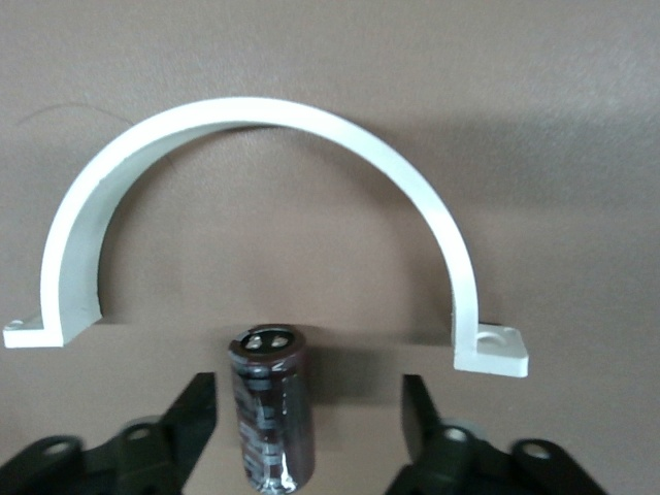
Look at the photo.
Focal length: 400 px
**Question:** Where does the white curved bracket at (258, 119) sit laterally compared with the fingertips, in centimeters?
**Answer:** Left by 1.3 centimeters.

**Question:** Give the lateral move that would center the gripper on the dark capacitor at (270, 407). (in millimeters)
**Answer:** Left by 13 millimeters.

